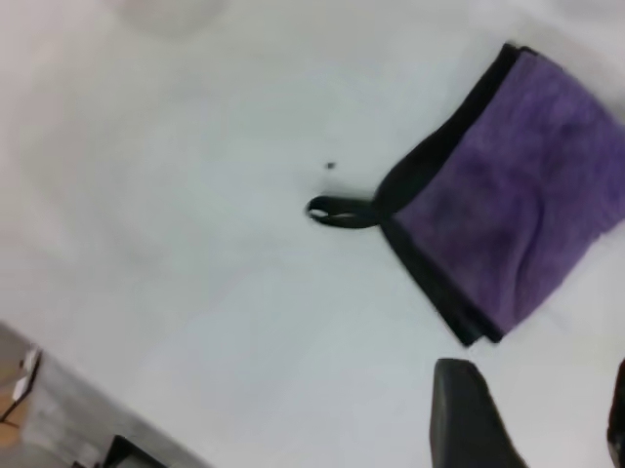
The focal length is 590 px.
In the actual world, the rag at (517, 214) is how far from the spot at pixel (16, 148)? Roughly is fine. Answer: 32 cm
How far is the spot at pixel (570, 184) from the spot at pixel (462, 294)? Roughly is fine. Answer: 7 cm
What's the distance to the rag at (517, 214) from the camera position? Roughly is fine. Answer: 28 cm
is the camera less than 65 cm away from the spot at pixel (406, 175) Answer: Yes
